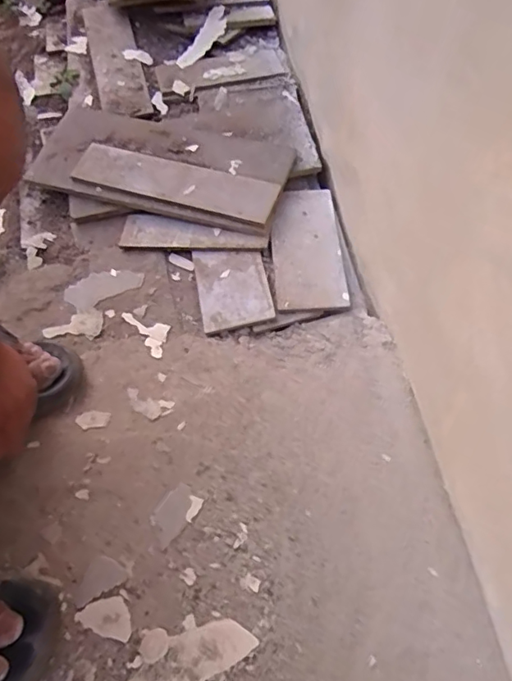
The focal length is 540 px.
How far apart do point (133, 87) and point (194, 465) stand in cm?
62.7

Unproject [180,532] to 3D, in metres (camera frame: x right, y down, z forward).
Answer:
(-0.072, 0.185, 0.513)

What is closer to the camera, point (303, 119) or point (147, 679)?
point (147, 679)

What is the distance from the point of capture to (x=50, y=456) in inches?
21.80

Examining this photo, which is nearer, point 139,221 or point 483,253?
point 483,253

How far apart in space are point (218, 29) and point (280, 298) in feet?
1.823

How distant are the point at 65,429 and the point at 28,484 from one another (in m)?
0.066

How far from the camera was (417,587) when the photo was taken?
1.604 feet

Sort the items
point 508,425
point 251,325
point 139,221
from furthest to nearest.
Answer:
point 139,221 > point 251,325 > point 508,425

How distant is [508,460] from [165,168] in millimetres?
566

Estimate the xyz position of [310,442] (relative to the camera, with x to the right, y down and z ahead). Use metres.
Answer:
(0.057, 0.106, 0.559)

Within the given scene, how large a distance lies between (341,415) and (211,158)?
0.406m

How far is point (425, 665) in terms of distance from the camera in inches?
18.10

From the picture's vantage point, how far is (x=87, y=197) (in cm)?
73.8

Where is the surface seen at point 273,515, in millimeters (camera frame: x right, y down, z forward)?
(17, 171, 523)

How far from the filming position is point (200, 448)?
1.822 feet

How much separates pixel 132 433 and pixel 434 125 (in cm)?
40.5

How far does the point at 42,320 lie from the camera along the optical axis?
0.676 m

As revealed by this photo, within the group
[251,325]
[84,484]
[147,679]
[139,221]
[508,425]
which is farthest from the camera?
[139,221]

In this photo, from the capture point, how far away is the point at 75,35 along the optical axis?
3.063 ft

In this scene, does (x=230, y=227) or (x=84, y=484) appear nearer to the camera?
(x=84, y=484)

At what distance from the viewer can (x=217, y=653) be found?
0.465 metres

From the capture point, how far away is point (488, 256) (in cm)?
39.8
